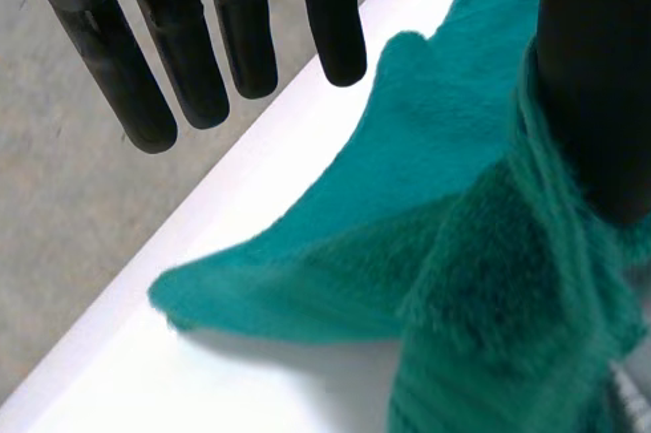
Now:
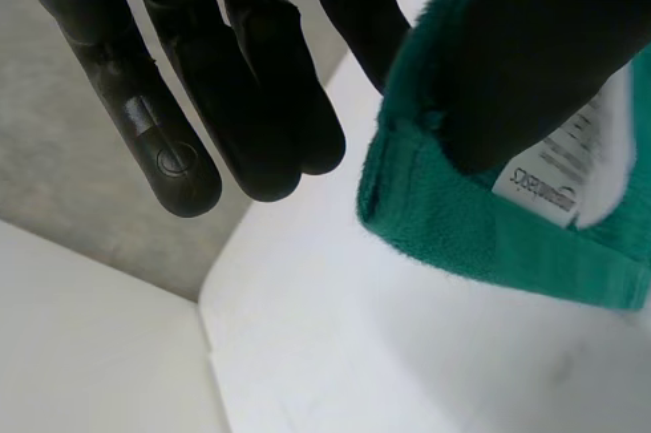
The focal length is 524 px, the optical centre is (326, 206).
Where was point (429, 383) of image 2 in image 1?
out of view
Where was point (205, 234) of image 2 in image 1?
[11, 345]
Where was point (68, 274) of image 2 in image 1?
out of view
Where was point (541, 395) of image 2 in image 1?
out of view
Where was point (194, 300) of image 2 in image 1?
out of view
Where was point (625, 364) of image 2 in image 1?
out of view
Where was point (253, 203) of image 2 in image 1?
[87, 310]
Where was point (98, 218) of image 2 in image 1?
out of view
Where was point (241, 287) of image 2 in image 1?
[19, 432]
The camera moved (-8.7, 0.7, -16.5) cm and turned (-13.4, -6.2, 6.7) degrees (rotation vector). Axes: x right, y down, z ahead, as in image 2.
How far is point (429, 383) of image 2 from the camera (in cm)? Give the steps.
In image 1: out of view, so can't triangulate
Depth by eye ~ 34.2 cm
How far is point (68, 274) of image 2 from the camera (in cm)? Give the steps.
In image 1: out of view, so can't triangulate
Depth by eye ~ 66.0 cm
